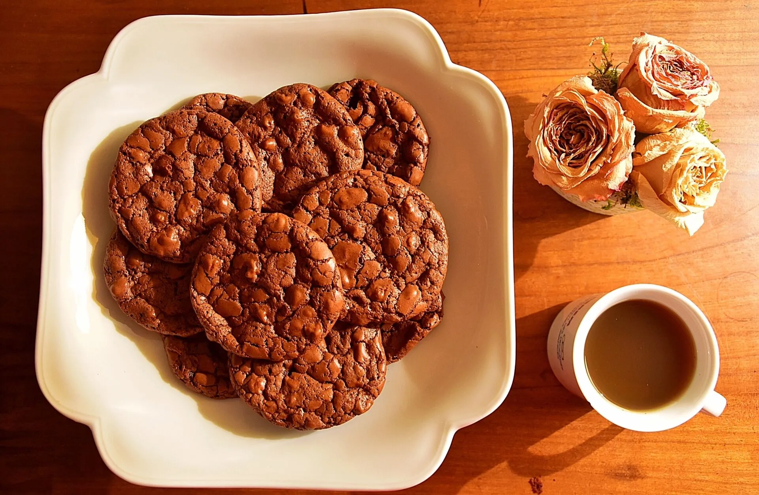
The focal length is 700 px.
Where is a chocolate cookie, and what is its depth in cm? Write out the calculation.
Location: (316, 381)
Edge pixels: (241, 396), (384, 364)
Size in the image = sqrt((384 - 241)^2 + (396 - 364)^2) = 147 px
Real size: about 7.7 cm
Depth = focal length * real size / size in the image = 700 * 7.7 / 147 = 36.7 cm
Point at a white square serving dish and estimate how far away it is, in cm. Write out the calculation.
Location: (135, 358)
Edge pixels: (101, 452), (450, 62)
Size in the image = sqrt((450 - 101)^2 + (452 - 62)^2) = 523 px
Real size: about 28.6 cm
Depth = focal length * real size / size in the image = 700 * 28.6 / 523 = 38.3 cm
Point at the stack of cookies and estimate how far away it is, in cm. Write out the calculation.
Location: (280, 246)
Edge pixels: (168, 113), (383, 383)
Size in the image = sqrt((383 - 168)^2 + (383 - 113)^2) = 345 px
Real size: about 18.1 cm
Depth = focal length * real size / size in the image = 700 * 18.1 / 345 = 36.7 cm
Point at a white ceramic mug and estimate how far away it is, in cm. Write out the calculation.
Location: (581, 382)
Edge pixels: (551, 329), (725, 400)
Size in the image = sqrt((725 - 551)^2 + (400 - 329)^2) = 188 px
Real size: about 10.0 cm
Depth = focal length * real size / size in the image = 700 * 10.0 / 188 = 37.2 cm
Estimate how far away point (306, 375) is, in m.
0.369
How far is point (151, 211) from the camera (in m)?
0.367
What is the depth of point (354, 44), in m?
0.391
